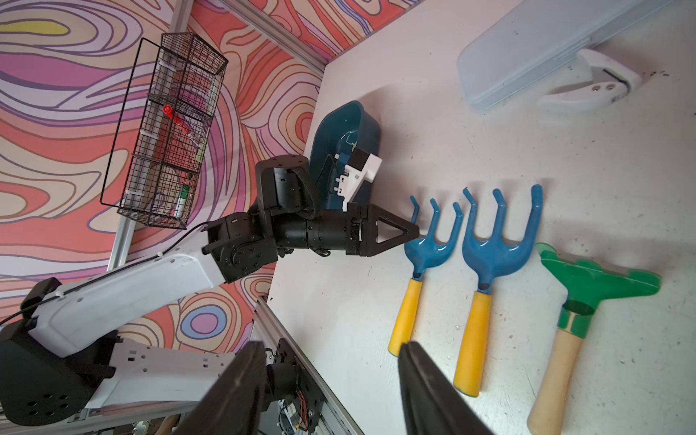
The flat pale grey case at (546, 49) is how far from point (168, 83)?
68.7 centimetres

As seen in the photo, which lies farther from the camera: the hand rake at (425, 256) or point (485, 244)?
the hand rake at (425, 256)

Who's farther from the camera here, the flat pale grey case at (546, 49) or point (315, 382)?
point (315, 382)

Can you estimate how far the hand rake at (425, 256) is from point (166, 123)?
61.3 centimetres

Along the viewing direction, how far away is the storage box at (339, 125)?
54.1 centimetres

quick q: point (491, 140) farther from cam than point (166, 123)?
no

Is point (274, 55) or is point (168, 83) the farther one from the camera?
point (274, 55)

